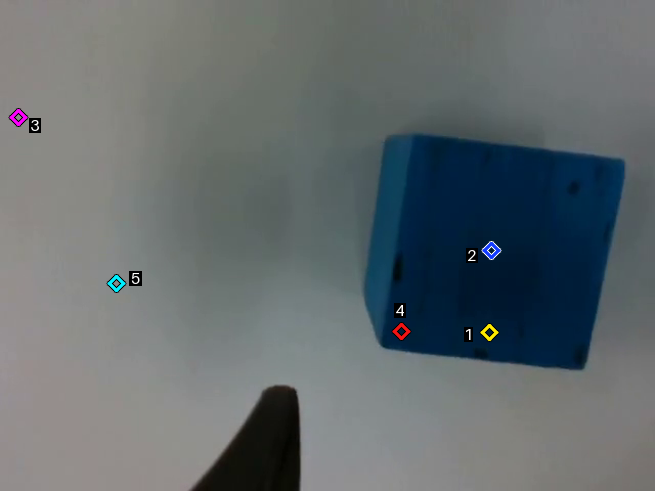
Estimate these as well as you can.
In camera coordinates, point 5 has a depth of 195 mm.
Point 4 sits 144 mm from the camera.
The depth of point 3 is 186 mm.
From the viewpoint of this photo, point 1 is 144 mm away.
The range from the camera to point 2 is 141 mm.
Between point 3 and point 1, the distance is 148 mm.
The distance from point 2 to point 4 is 27 mm.
